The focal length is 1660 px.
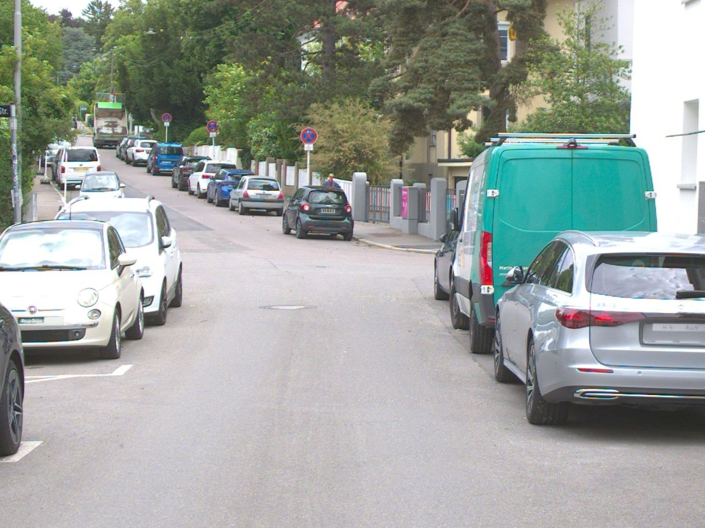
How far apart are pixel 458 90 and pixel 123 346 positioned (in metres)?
30.0

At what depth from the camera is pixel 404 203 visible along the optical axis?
183 feet

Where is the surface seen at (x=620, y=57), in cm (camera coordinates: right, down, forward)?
(696, -536, 4318)

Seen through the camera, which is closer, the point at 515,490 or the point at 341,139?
the point at 515,490

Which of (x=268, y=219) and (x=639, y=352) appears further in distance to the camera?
(x=268, y=219)

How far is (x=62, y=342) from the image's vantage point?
1750 cm

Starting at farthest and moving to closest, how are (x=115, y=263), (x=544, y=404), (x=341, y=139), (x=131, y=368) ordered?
(x=341, y=139) → (x=115, y=263) → (x=131, y=368) → (x=544, y=404)

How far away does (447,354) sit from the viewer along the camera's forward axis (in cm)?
1854

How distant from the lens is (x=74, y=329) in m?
17.3

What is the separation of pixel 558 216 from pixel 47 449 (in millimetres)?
7741

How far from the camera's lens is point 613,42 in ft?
161

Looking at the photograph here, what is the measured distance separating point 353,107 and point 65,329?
47.5m

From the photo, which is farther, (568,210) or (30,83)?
(30,83)

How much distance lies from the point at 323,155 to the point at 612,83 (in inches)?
1016

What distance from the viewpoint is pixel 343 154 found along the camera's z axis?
63.6 meters

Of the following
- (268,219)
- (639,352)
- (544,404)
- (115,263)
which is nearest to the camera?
(639,352)

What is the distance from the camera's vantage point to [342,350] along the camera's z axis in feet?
60.8

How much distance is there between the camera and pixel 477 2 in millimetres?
51665

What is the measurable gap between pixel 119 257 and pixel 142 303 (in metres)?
0.83

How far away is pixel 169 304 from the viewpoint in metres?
21.9

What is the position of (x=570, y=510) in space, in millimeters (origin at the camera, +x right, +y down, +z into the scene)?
(1188, 1340, 9069)

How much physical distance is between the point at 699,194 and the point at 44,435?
47.8 ft

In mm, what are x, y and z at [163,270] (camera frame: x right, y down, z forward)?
(-2468, 83, 21787)
